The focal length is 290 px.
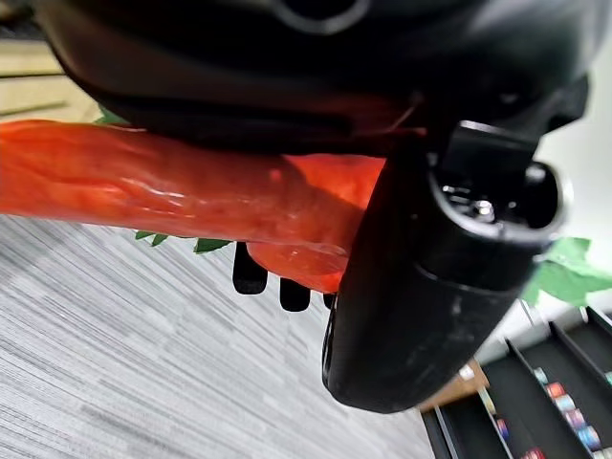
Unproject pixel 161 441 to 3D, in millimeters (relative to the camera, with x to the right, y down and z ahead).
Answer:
(-414, 516, 753)

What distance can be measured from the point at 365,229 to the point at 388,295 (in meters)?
0.02

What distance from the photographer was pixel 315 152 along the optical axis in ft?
0.25

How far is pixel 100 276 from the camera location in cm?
85.8

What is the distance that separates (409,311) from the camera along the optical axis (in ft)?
0.21

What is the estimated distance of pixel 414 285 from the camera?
60 millimetres

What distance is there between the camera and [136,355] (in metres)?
0.82

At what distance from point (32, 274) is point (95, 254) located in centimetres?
17.2

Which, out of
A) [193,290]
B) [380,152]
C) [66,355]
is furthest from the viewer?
[193,290]

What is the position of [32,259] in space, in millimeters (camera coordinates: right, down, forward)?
(-734, 44, 732)

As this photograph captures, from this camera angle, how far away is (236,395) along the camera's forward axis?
102.8 centimetres

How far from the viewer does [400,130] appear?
2.38 inches

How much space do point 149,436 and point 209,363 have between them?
0.28m

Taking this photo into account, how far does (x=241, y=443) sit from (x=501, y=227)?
1.14 meters

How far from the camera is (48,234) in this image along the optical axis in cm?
79.9

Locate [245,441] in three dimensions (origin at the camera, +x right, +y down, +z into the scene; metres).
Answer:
(-0.248, 0.654, 0.957)

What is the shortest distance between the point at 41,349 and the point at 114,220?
850 millimetres

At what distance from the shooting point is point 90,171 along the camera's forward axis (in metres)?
0.07

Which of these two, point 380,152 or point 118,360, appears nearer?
point 380,152

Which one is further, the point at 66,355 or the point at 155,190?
the point at 66,355

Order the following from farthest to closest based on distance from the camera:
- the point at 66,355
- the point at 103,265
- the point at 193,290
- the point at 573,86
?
the point at 193,290, the point at 103,265, the point at 66,355, the point at 573,86

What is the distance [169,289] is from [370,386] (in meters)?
1.12

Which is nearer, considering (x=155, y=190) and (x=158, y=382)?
(x=155, y=190)
